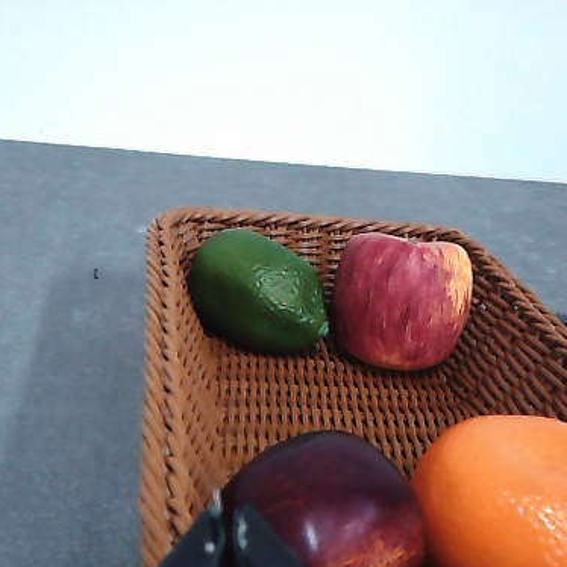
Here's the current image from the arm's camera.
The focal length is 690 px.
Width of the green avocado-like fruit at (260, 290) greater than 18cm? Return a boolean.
false

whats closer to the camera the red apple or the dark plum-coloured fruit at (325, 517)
the dark plum-coloured fruit

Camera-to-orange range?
21cm

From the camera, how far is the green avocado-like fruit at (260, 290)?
35cm

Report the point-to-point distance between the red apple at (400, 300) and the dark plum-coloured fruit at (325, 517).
16cm

